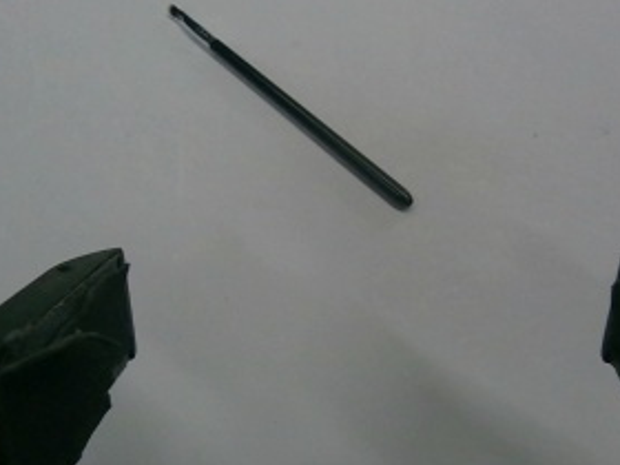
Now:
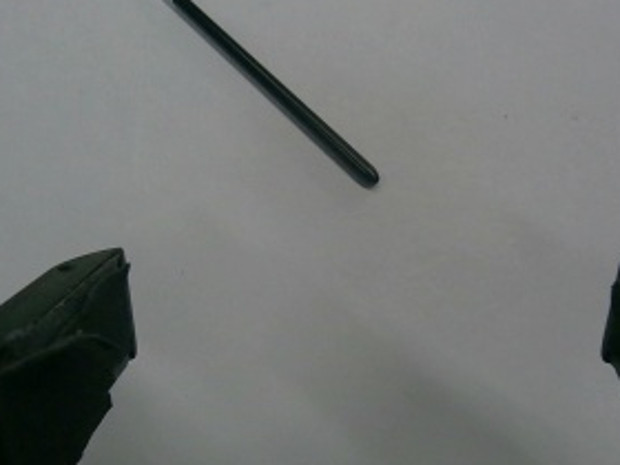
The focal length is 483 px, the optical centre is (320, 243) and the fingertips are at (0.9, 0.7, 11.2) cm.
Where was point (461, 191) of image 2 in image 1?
[494, 209]
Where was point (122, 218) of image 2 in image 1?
[168, 246]
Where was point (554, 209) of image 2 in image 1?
[588, 222]
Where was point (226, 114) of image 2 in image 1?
[263, 147]
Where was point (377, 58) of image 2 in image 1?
[405, 87]
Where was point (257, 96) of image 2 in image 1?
[292, 129]
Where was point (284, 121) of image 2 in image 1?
[318, 151]
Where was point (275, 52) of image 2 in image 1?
[307, 87]
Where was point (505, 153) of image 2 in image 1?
[536, 170]
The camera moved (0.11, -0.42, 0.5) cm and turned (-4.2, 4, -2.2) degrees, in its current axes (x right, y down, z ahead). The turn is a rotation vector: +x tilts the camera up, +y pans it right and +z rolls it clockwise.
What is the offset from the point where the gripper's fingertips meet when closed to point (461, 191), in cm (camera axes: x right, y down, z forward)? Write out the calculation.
In image 1: (494, 209)
Lens distortion: small
Without the rotation = (494, 209) rotated by (4.2, -4, 2.2) degrees = (460, 180)
Parallax in y = 180 - 191 = -11 px
Pixels from centre = 180 - 243 = -63 px
Depth = (focal length × move down - pixels from centre × move ahead) / parallax = (483 × (-0.42) - (-63) × 0.5) / (-11) = (-202.86 - (-31.5)) / (-11) = -171.36 / (-11) = 15.6 cm
Right of the camera = (x - centre x) × depth / focal length = (461 - 320) × 15.6 / 483 = 4.6 cm
Down from the camera = (y - centre y) × depth / focal length = (191 - 243) × 15.6 / 483 = -1.7 cm
From the fingertips = (right, down, depth) - fingertips = (4.6, -1.7, 15.6) - (0.9, 0.7, 11.2) = (3.7, -2.4, 4.4) cm
Between the fingers? no
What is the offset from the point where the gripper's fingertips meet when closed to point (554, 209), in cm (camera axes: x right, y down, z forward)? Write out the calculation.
In image 1: (588, 222)
Lens distortion: small, but there's too little parallax to triangulate reliably
Depth ≈ 16.3 cm
Right of the camera = (x - centre x) × depth / focal length = (554 - 320) × 16.3 / 483 = 7.9 cm
Down from the camera = (y - centre y) × depth / focal length = (209 - 243) × 16.3 / 483 = -1.1 cm
From the fingertips = (right, down, depth) - fingertips = (7.9, -1.1, 16.3) - (0.9, 0.7, 11.2) = (7.0, -1.8, 5.1) cm
Between the fingers? no
